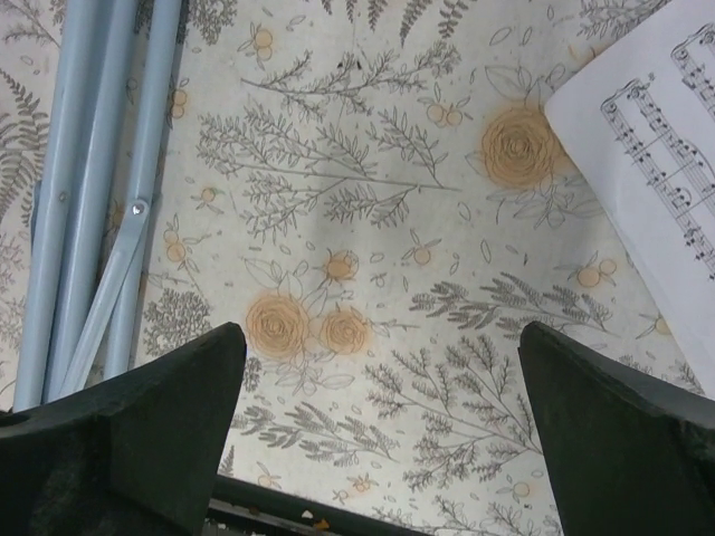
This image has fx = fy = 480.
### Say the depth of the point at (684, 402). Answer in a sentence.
The distance from the camera to the point at (684, 402) is 8.0 cm.

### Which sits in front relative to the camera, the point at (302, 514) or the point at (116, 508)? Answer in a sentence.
For the point at (302, 514) versus the point at (116, 508), closer to the camera is the point at (116, 508).

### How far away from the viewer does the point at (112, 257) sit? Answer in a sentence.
The point at (112, 257) is at a depth of 28.6 cm.

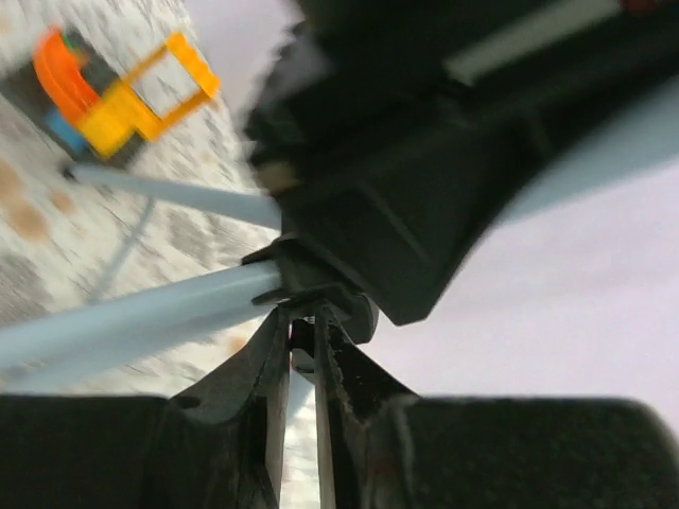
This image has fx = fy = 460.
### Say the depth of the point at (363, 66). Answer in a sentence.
The distance from the camera to the point at (363, 66) is 9.0 cm.

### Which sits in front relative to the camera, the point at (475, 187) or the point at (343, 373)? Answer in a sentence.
For the point at (475, 187) versus the point at (343, 373), closer to the camera is the point at (343, 373).

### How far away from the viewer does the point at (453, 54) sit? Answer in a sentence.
The point at (453, 54) is at a depth of 9.0 cm.

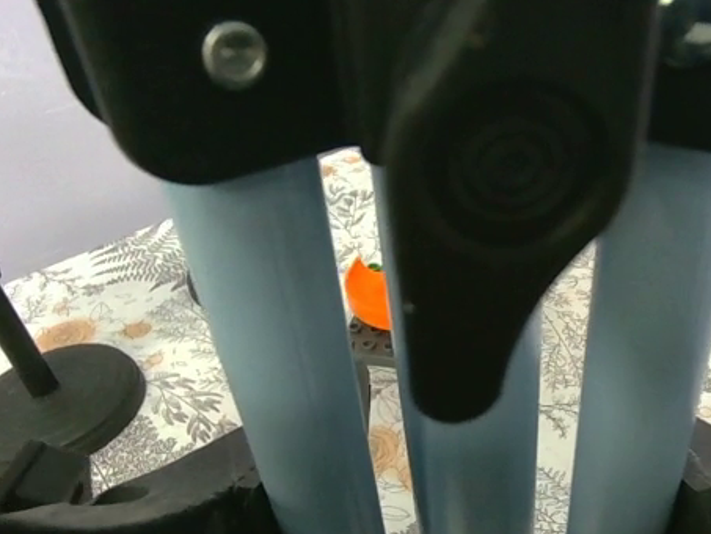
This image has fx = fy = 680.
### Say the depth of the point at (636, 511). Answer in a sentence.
The distance from the camera to the point at (636, 511) is 6.2 cm.

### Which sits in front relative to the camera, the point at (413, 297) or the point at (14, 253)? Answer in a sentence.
For the point at (413, 297) versus the point at (14, 253), closer to the camera is the point at (413, 297).

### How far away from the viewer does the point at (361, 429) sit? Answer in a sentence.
The point at (361, 429) is at a depth of 8.2 cm.

